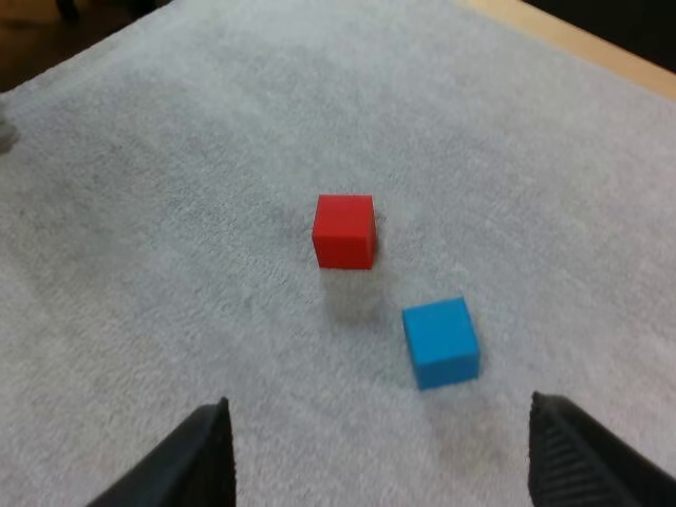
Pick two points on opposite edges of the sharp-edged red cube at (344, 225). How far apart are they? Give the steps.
True size ≈ 5.3 cm
Opposite edges: (344, 195), (344, 268)
Size in pixels = 268 - 195 = 73 px
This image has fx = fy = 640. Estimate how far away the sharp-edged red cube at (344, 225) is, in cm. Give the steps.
Depth = focal length × true size / size in pixels = 640 × 5.3 / 73 = 46.5 cm
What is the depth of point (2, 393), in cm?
44.6
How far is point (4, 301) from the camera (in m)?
0.493
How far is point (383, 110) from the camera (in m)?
0.576
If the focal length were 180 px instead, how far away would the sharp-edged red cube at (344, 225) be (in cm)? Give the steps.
Depth = focal length × true size / size in pixels = 180 × 5.3 / 73 = 13.1 cm
